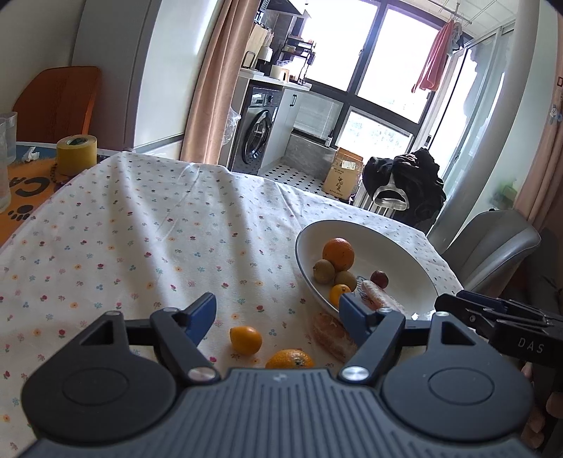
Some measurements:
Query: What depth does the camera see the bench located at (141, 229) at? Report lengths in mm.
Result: Depth: 271 mm.
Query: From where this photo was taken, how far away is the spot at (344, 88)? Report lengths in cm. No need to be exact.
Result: 240 cm.
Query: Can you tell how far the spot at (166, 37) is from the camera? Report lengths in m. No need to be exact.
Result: 0.66 m or so.
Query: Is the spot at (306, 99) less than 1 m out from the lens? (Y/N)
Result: N
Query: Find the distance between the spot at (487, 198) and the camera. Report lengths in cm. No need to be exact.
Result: Around 102 cm.
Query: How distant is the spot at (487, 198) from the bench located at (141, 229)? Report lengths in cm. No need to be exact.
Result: It's about 145 cm.
